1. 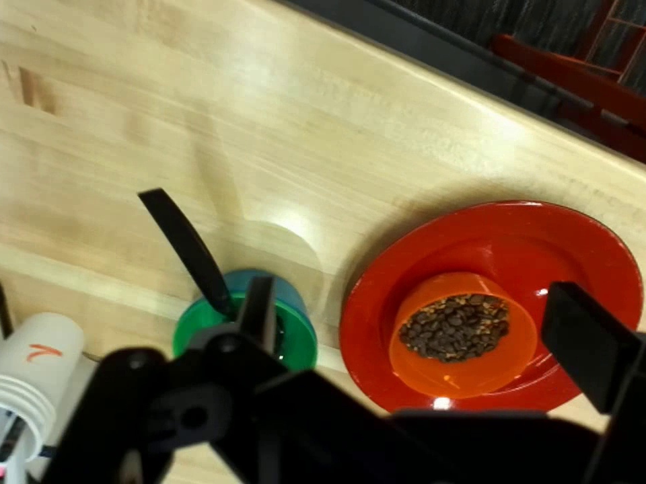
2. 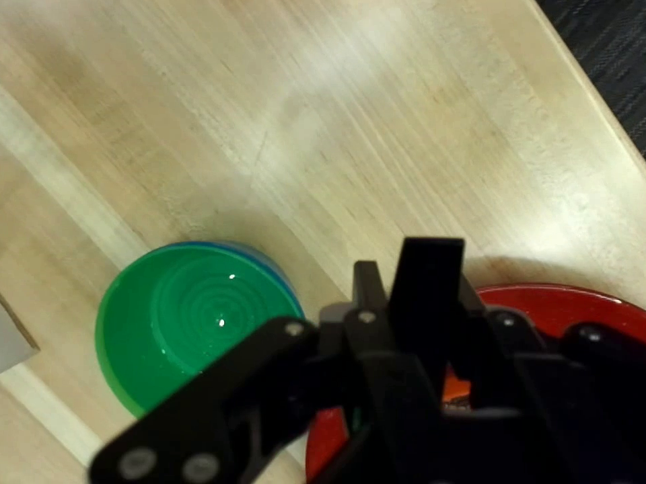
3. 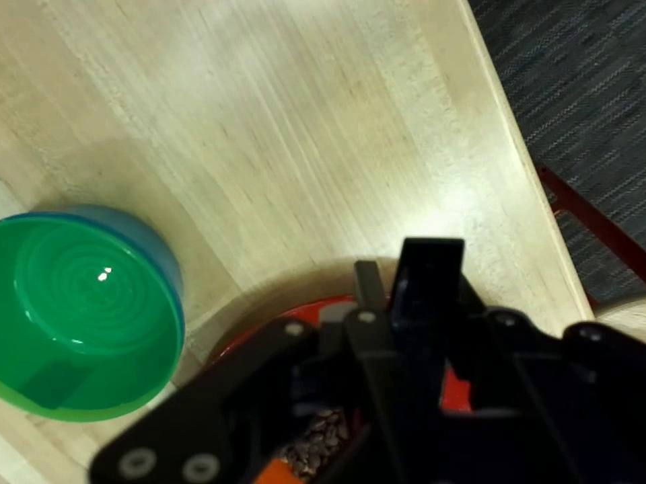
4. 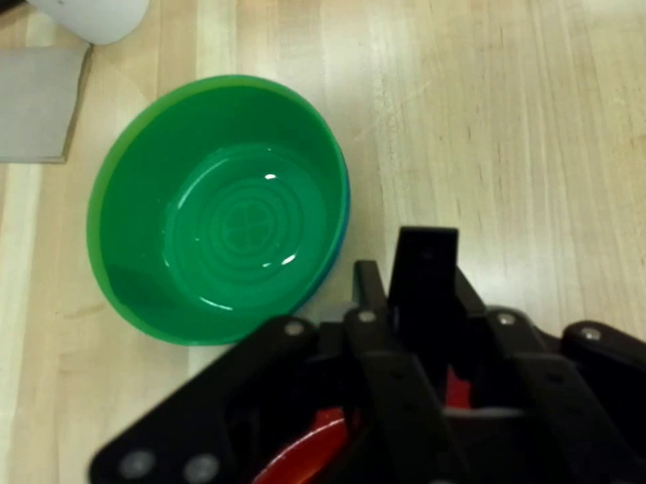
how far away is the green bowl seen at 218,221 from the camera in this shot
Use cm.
26.0
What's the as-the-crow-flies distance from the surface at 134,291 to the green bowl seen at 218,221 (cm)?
5.6
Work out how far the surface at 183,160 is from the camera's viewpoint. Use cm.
25.4
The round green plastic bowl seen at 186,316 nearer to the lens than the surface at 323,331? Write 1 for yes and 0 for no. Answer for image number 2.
0
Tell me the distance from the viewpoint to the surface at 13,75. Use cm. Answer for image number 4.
34.1
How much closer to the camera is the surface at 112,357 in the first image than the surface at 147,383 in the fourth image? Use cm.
16.1
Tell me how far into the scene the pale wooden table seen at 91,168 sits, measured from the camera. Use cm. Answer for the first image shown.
38.4
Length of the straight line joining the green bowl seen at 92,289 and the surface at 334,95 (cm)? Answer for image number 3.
18.0
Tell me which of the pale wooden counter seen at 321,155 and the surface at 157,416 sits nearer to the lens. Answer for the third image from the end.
surface at 157,416
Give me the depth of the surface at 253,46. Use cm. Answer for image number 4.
29.8
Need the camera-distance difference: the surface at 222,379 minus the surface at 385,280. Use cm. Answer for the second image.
-21.2
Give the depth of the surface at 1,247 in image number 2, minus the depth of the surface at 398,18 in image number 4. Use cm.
5.4
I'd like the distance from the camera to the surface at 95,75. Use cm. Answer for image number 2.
29.5
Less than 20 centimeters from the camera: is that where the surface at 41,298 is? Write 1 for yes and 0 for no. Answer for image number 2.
0
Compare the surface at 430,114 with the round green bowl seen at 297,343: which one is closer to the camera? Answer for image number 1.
surface at 430,114
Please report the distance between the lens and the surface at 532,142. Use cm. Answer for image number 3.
132.0
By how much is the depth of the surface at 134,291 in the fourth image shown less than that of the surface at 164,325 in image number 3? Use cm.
5.7
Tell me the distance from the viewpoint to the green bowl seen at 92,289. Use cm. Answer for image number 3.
29.1
